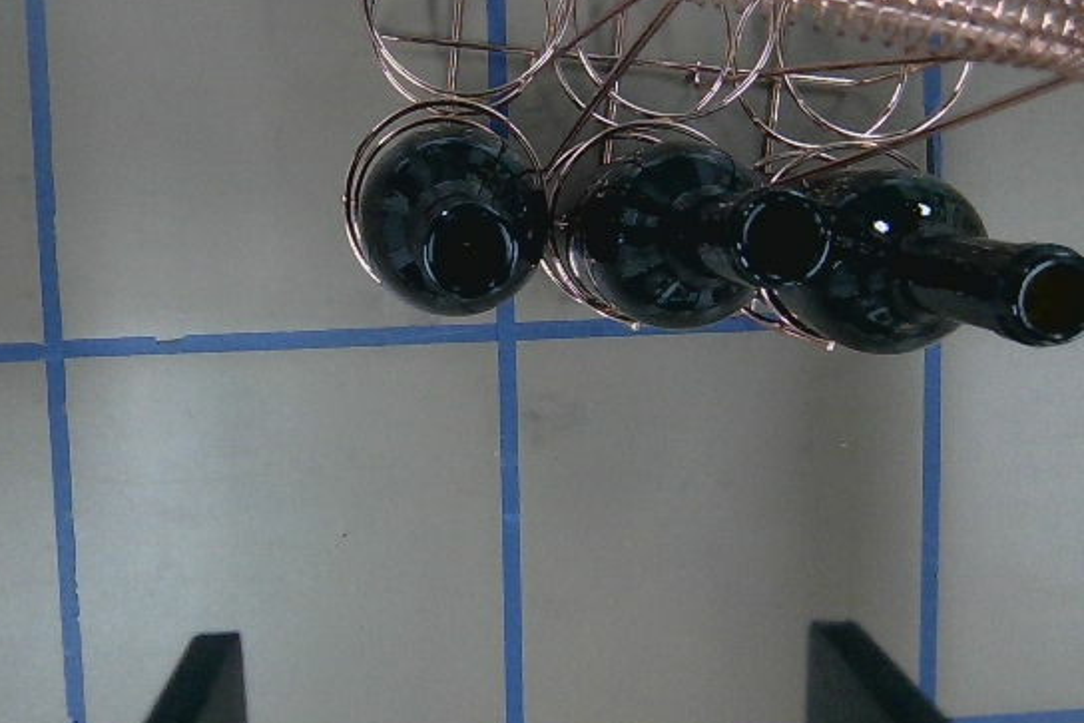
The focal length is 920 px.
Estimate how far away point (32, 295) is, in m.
0.492
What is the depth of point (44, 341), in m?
0.494
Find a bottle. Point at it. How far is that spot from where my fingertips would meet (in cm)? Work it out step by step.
Where the fingertips would meet: pixel (520, 646), depth: about 16.0 cm
Bottle: pixel (453, 212), depth: about 24.1 cm
Ahead = object depth - fingertip depth = 24.1 - 16.0 = 8.1 cm
Right of the fingertips: about -1.2 cm
Down from the fingertips: about -8.3 cm
Total distance = sqrt(ahead^2 + right^2 + down^2) = sqrt(8.1^2 + (-1.2)^2 + (-8.3)^2) = 11.7 cm
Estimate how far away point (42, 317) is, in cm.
49.3
